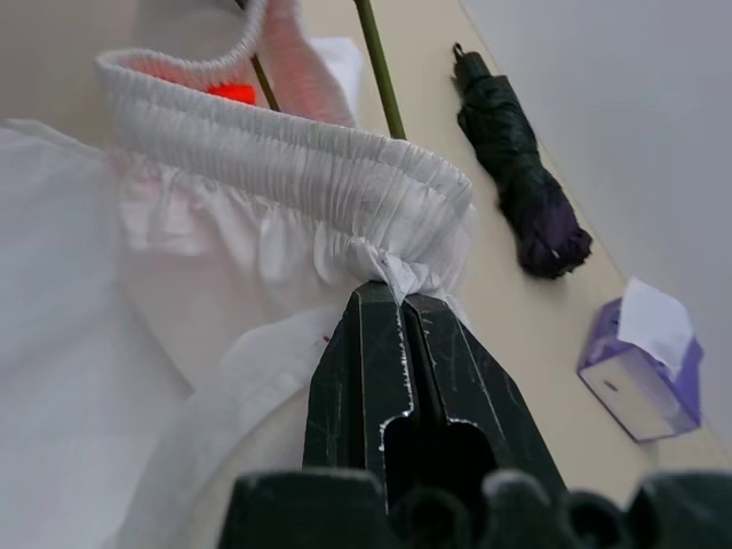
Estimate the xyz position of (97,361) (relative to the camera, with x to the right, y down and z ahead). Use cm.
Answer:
(-12.2, 4.1, 20.8)

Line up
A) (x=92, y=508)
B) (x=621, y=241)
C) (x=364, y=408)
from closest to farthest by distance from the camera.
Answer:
(x=364, y=408)
(x=92, y=508)
(x=621, y=241)

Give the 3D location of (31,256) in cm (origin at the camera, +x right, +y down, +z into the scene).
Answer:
(-15.7, -0.8, 21.4)

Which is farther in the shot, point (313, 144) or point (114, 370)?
point (114, 370)

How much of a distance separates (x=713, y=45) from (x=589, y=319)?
0.316m

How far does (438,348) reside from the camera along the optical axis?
0.069 metres

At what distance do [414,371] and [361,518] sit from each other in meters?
0.028

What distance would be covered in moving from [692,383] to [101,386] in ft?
1.519

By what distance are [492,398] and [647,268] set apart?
575 millimetres

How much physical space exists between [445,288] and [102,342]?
7.13 inches

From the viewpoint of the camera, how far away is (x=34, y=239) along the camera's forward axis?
218 millimetres

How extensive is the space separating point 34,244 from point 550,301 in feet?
1.400

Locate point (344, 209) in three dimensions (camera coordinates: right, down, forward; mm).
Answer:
(-4, -15, 105)

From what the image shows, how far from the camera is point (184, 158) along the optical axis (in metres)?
0.133

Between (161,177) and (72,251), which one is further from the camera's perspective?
(72,251)

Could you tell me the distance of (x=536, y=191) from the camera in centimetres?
46.1

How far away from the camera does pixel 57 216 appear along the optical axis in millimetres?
228

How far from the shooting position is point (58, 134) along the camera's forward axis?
0.250 m

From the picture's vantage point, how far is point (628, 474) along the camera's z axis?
0.392 m

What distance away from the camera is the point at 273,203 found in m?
0.120

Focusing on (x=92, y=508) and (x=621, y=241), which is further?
(x=621, y=241)

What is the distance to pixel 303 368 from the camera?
0.301 ft

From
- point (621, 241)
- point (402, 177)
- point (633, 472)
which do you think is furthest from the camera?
point (621, 241)
